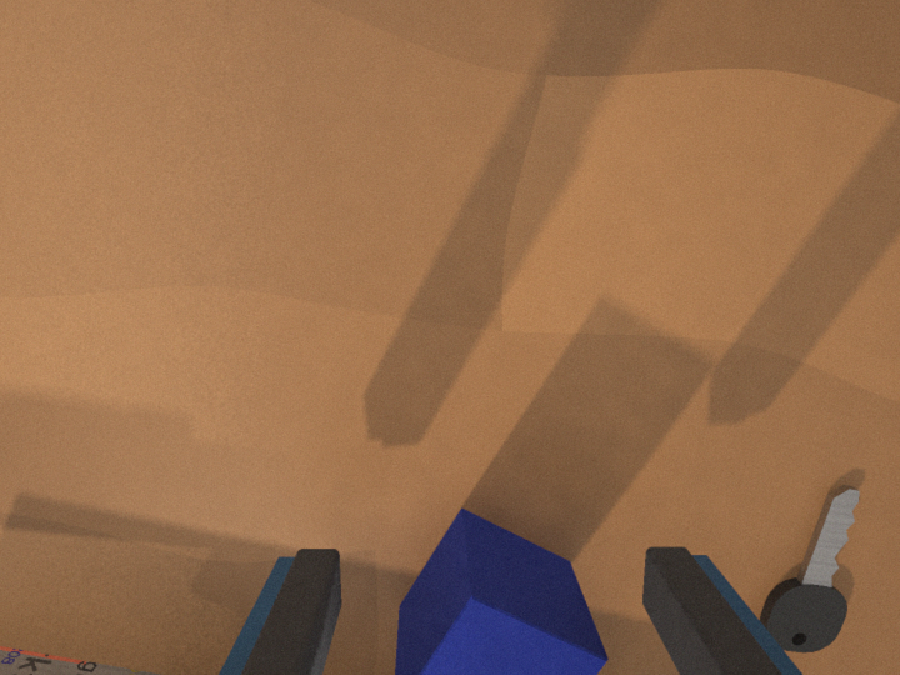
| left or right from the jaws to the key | Right. |
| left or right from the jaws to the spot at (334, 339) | Left. |
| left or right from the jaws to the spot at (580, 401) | Right. |
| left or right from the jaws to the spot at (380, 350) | Left. |
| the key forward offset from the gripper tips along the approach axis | 2.0 cm. |
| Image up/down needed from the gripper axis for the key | Down. |
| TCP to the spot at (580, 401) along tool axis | 1.8 cm. |
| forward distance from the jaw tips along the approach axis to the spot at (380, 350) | 1.5 cm. |
